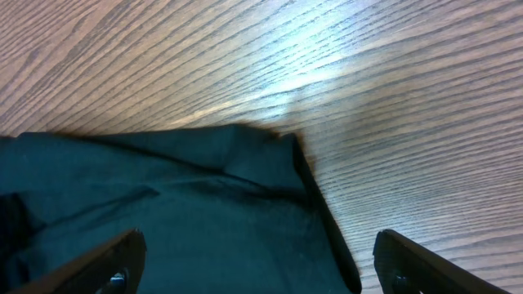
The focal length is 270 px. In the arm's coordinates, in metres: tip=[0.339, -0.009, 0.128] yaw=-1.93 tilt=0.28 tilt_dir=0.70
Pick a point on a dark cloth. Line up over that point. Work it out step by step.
Dark cloth: pixel (211, 187)
Going straight down, the gripper lands at: (300, 142)
Gap right in the picture: about -0.078 m
Gap up in the picture: about -0.048 m
Picture right, in the arm's axes = (cos(yaw), sin(yaw)) = (cos(-1.93), sin(-1.93)) = (-0.352, -0.936)
Picture up, in the arm's axes = (-sin(yaw), cos(yaw)) = (0.936, -0.352)
Move = gap right * picture right + gap up * picture up = -0.078 * (-0.352, -0.936) + (-0.048) * (0.936, -0.352) = (-0.017, 0.090) m
Goal = tip + move = (0.339, -0.009) + (-0.017, 0.090) = (0.322, 0.081) m
Distance to move = sqrt((-0.017)^2 + 0.090^2) = 0.092 m
Lined up to begin with (within 0.02 m)? 0.092 >= 0.02, so no
